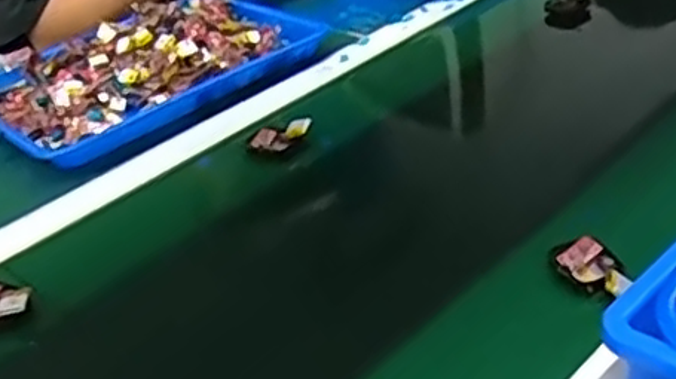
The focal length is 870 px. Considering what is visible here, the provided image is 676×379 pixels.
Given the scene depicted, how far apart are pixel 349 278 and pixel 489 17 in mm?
885

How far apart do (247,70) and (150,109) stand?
0.336 feet

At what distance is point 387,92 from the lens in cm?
269.5

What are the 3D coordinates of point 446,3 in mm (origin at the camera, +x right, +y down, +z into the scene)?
(122, -208, 980)

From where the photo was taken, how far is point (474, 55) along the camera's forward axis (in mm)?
2479

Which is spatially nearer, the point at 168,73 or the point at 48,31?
the point at 168,73

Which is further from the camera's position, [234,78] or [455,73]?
[455,73]

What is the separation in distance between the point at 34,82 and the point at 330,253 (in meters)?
1.816

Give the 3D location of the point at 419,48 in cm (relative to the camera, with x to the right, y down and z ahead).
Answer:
(23.6, -40.8, 252.5)

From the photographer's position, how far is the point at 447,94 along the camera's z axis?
2584mm

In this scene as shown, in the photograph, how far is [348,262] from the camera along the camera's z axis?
2676mm

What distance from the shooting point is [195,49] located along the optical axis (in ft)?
2.861

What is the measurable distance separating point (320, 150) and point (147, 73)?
0.743 ft

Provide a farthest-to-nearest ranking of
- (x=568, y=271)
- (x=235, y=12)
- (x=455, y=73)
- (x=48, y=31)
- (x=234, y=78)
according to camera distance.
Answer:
(x=455, y=73)
(x=48, y=31)
(x=235, y=12)
(x=234, y=78)
(x=568, y=271)

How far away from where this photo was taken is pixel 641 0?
1.845 m

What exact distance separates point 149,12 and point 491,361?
55.6 centimetres

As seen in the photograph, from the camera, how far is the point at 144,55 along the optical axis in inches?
35.17

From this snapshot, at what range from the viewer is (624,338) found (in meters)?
0.419

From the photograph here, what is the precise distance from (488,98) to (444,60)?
169 mm

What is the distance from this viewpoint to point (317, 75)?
2.875 ft

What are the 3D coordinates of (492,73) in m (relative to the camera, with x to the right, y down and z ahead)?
(0.441, -0.331, 2.486)

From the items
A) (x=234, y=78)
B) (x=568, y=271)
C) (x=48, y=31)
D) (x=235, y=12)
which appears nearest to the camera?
(x=568, y=271)
